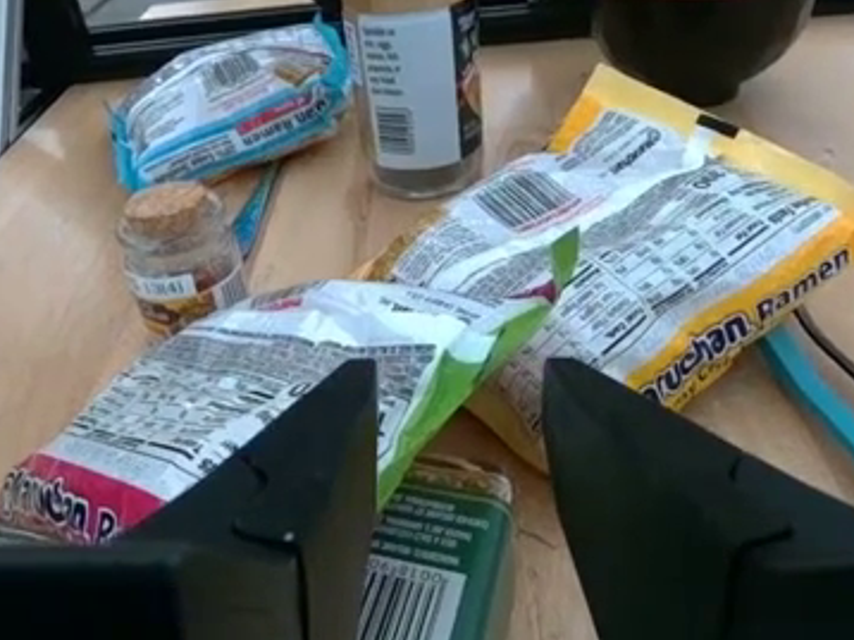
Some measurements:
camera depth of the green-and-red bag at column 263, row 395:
16.9 cm.
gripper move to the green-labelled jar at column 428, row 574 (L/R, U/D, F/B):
0.2 cm to the left; 5.8 cm down; 2.6 cm forward.
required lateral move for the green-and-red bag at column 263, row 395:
Left.
